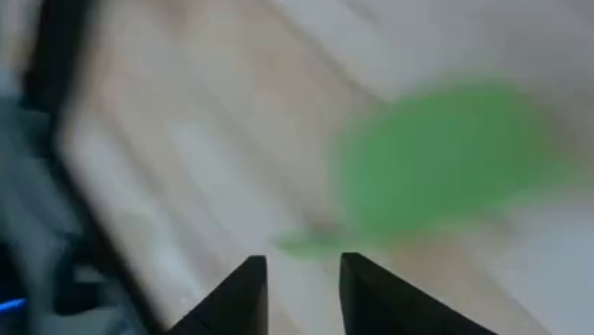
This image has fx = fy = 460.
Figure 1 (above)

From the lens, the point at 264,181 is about 26 cm away.
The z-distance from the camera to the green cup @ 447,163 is 20 cm.
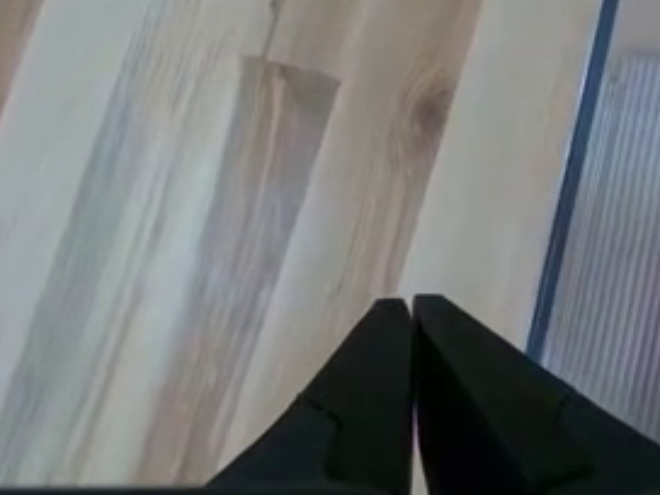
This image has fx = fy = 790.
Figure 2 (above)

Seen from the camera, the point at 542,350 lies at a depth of 28 cm.
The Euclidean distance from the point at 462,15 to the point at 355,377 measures 25 cm.
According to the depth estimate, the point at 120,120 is 31 cm from the camera.
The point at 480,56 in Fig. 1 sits 18 cm from the camera.
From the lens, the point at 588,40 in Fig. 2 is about 29 cm away.
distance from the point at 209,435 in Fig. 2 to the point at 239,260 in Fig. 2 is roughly 7 cm
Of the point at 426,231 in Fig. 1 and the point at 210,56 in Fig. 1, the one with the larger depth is the point at 210,56 in Fig. 1.
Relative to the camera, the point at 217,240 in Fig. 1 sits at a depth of 30 cm.
